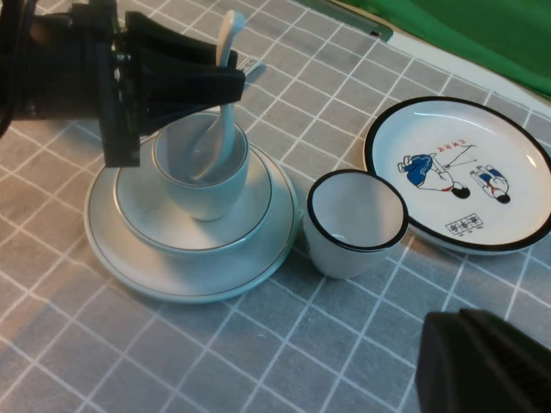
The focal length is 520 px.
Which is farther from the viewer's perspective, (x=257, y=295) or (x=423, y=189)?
(x=423, y=189)

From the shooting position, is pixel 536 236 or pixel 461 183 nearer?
pixel 536 236

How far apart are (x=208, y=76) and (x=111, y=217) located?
17.2cm

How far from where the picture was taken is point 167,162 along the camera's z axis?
387 mm

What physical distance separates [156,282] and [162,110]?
0.14 metres

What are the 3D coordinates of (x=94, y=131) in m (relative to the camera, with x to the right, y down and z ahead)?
(-0.174, -0.073, 0.500)

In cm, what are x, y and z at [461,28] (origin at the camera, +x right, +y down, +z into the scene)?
(21.9, -20.9, 62.4)

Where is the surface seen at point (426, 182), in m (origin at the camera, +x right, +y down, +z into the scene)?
(0.147, -0.023, 0.512)

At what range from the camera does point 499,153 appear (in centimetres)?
54.2

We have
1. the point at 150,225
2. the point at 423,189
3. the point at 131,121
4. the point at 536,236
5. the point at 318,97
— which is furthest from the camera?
the point at 318,97

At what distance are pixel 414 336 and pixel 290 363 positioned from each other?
10.6 centimetres

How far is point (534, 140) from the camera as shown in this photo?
540 millimetres

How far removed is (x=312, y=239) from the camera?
0.40m

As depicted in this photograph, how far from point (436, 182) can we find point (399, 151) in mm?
48

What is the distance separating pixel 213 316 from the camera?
0.41 meters

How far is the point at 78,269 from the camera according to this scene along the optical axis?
420mm

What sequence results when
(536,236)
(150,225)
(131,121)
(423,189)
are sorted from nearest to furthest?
(131,121) < (150,225) < (536,236) < (423,189)

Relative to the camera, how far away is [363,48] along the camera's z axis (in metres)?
0.62

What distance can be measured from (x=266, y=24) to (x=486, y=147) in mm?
286

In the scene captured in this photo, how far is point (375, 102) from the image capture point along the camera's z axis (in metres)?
0.57

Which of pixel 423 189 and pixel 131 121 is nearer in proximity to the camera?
pixel 131 121

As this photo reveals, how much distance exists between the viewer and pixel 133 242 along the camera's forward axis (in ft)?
1.40

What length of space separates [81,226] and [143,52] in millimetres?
192
